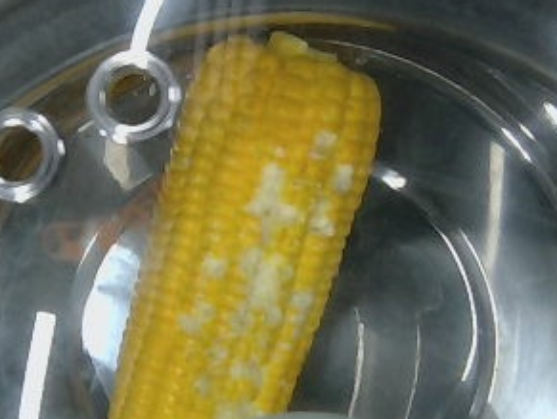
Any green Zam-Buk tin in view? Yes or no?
No.
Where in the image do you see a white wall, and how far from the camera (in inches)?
There isn't a white wall in this view.
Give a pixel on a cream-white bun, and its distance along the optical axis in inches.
I'd need a view that shows the cream-white bun, and this one doesn't.
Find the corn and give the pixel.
(240, 289)
